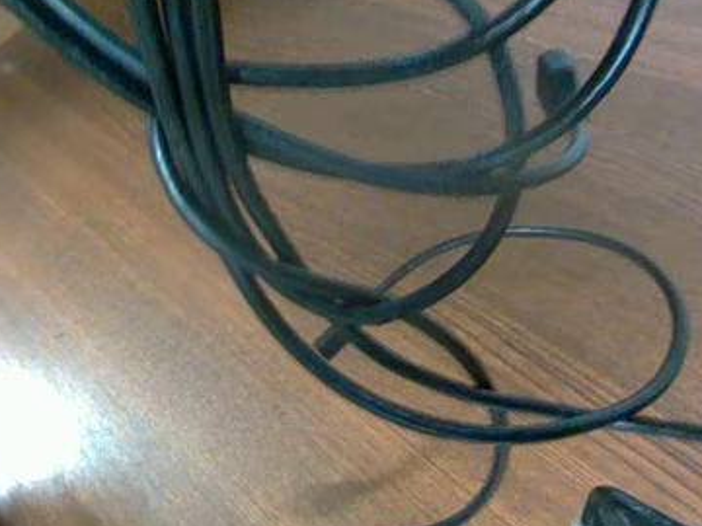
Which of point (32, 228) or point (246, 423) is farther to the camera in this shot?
point (32, 228)

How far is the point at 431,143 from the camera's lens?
0.54 meters

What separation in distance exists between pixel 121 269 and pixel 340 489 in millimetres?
285

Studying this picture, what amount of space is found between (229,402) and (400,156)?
0.24 m

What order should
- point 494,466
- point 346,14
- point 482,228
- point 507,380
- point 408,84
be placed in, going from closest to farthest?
point 494,466, point 507,380, point 482,228, point 408,84, point 346,14

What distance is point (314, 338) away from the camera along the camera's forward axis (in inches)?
18.00

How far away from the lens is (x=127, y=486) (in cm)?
42.8

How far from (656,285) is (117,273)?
1.368ft

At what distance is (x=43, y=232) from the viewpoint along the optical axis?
0.60 m

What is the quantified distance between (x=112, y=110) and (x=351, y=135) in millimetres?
300

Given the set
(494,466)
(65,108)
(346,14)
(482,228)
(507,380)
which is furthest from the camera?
(65,108)

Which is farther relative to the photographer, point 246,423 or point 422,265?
point 422,265

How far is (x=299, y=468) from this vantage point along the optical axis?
0.41 m

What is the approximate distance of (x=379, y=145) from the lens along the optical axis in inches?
21.76

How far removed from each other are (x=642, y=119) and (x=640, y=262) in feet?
0.42

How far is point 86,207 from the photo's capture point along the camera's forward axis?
23.95 inches

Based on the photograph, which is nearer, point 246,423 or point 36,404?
point 246,423

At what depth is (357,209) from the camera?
518mm

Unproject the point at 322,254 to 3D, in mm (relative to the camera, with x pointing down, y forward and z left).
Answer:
(-7, 501, 23)

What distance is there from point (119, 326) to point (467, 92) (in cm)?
35.5

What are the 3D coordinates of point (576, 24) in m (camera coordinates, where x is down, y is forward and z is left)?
(-0.203, 0.573, -0.189)

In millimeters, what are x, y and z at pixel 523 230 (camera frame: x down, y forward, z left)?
(-22, 467, -120)

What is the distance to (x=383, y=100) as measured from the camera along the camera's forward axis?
583mm
